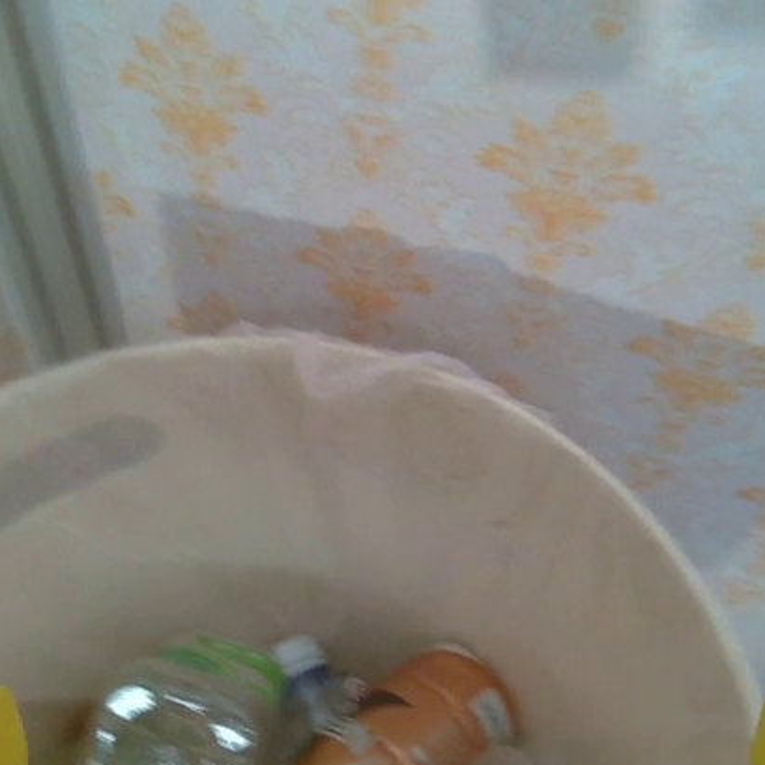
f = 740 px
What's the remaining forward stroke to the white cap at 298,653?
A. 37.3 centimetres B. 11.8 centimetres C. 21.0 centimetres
C. 21.0 centimetres
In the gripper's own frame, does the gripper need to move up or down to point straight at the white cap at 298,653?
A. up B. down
B. down
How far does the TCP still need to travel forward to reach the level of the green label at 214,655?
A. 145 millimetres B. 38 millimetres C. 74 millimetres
A. 145 millimetres
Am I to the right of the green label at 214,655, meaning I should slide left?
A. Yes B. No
A. Yes
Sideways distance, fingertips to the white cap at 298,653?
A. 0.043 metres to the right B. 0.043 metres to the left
B. 0.043 metres to the left
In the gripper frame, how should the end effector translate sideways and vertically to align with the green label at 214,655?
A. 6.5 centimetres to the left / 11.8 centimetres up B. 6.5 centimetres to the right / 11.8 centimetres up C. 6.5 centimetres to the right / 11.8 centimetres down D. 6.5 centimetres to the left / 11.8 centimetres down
D. 6.5 centimetres to the left / 11.8 centimetres down
